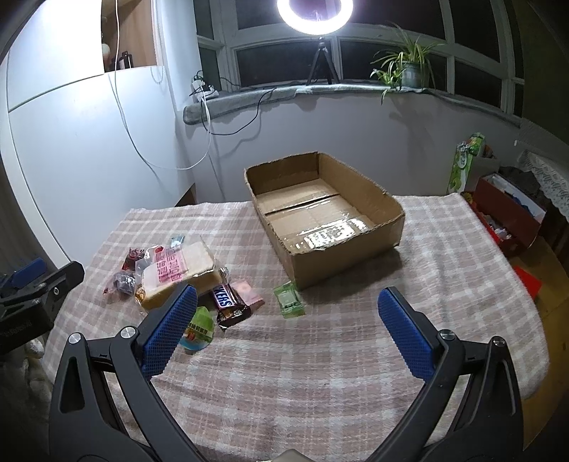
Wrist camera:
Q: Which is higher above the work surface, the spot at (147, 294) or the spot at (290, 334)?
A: the spot at (147, 294)
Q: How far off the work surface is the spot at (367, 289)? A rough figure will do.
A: 0 millimetres
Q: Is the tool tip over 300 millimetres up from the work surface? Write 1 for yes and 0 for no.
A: 0
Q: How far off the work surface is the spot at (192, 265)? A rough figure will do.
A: 47 millimetres
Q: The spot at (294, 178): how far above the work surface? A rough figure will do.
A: 18 millimetres
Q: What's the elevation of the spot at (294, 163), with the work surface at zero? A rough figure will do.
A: 50 millimetres
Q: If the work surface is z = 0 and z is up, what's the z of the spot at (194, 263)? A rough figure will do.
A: 46 millimetres
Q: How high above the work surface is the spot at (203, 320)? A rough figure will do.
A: 18 millimetres
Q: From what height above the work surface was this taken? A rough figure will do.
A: 218 millimetres
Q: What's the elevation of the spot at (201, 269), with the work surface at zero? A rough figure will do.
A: 47 millimetres
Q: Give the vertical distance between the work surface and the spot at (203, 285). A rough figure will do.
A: 31 millimetres
